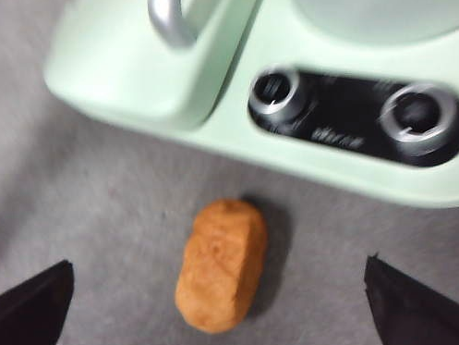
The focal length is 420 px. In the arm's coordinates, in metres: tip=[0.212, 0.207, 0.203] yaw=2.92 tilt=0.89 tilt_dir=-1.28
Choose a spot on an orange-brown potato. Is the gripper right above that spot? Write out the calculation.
Orange-brown potato: at (226, 243)
Where the gripper would land: (364, 308)
Error right in the image ≈ -0.075 m
Error up in the image ≈ 0.040 m
Image right, in the arm's axes = (cos(yaw), sin(yaw)) = (cos(2.92), sin(2.92)) = (-0.976, 0.220)
Image up, in the arm's axes = (-sin(yaw), cos(yaw)) = (-0.220, -0.976)
Move = error right · image right + error up · image up = -0.075 · (-0.976, 0.220) + 0.040 · (-0.220, -0.976) = (0.064, -0.056) m
Goal = tip + move = (0.212, 0.207) + (0.064, -0.056) = (0.276, 0.151) m
Length of the move = √(0.064² + (-0.056)²) = 0.085 m
Lined up (within 0.02 m)? 0.085 ≥ 0.02, so no
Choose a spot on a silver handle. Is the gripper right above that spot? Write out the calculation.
Silver handle: at (165, 11)
Where the gripper would land: (364, 308)
Error right in the image ≈ -0.078 m
Error up in the image ≈ 0.177 m
Image right, in the arm's axes = (cos(yaw), sin(yaw)) = (cos(2.92), sin(2.92)) = (-0.976, 0.220)
Image up, in the arm's axes = (-sin(yaw), cos(yaw)) = (-0.220, -0.976)
Move = error right · image right + error up · image up = -0.078 · (-0.976, 0.220) + 0.177 · (-0.220, -0.976) = (0.037, -0.190) m
Goal = tip + move = (0.212, 0.207) + (0.037, -0.190) = (0.249, 0.017) m
Length of the move = √(0.037² + (-0.190)²) = 0.194 m
Lined up (within 0.02 m)? 0.194 ≥ 0.02, so no
